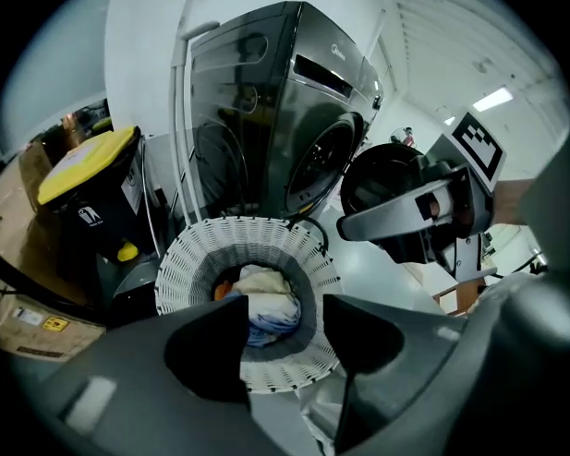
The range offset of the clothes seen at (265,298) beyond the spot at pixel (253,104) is 21.5 cm.
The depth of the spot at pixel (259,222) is 37.7 cm.
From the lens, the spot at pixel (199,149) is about 47.4 cm away.
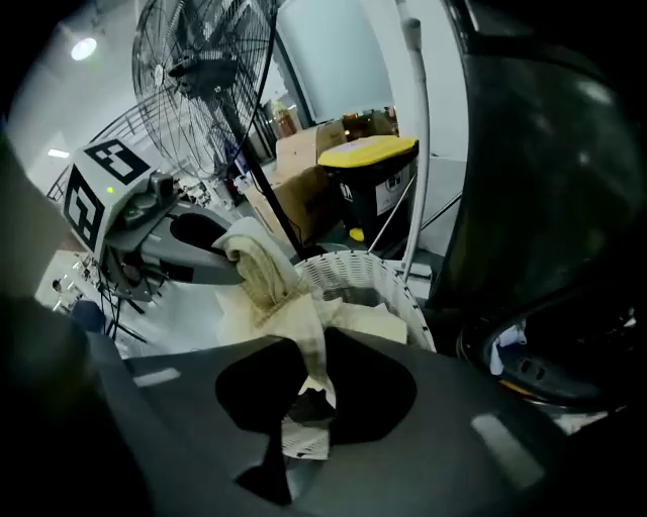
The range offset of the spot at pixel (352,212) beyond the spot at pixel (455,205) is 35.7 cm.
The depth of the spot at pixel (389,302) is 37.8 cm.
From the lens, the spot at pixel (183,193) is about 343.9 cm away.
